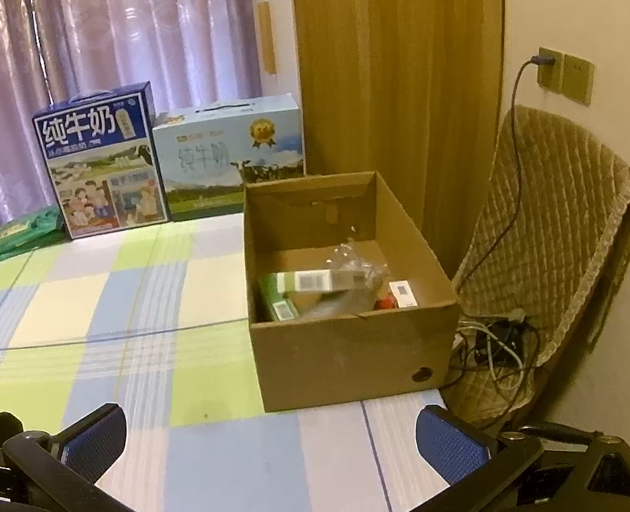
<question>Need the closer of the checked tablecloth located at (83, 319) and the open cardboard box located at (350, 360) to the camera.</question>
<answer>The open cardboard box</answer>
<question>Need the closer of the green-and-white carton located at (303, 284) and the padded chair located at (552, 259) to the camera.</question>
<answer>The green-and-white carton</answer>
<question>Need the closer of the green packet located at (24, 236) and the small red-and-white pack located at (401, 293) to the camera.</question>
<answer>The small red-and-white pack</answer>
